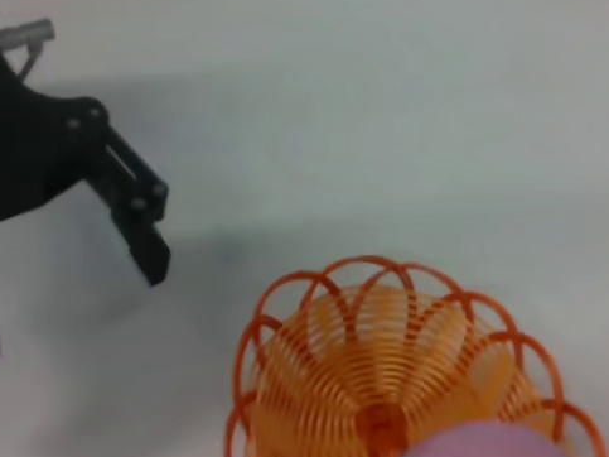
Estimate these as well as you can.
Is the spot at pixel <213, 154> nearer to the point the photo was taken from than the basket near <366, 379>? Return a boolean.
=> False
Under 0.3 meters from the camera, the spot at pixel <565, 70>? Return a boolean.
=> False
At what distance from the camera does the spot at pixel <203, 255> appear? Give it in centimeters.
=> 37.6 centimeters
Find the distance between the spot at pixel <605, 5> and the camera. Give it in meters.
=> 0.507 meters
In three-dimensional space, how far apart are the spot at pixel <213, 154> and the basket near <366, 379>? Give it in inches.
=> 6.8 inches
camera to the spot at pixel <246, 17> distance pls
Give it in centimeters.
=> 52.0 centimeters
